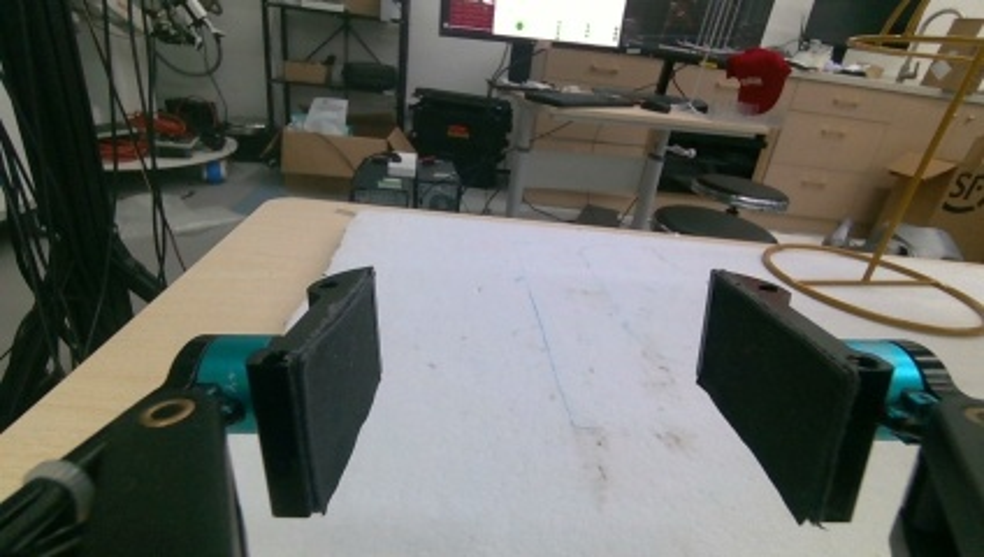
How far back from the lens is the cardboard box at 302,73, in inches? About 106 inches.
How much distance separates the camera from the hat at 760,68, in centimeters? About 157 centimeters.
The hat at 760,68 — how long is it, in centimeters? About 20 centimeters.
